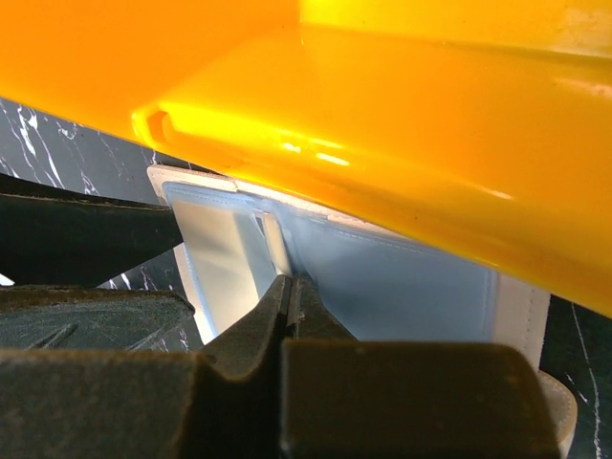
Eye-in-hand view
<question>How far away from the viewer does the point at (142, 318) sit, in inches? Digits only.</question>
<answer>5.4</answer>
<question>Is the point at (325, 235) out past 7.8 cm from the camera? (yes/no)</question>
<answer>Yes</answer>
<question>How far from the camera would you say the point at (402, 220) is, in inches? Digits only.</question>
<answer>2.5</answer>
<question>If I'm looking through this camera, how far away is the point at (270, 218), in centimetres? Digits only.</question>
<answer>14.0</answer>
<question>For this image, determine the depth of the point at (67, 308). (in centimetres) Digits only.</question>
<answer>12.5</answer>
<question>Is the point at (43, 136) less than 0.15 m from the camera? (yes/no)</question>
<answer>No</answer>
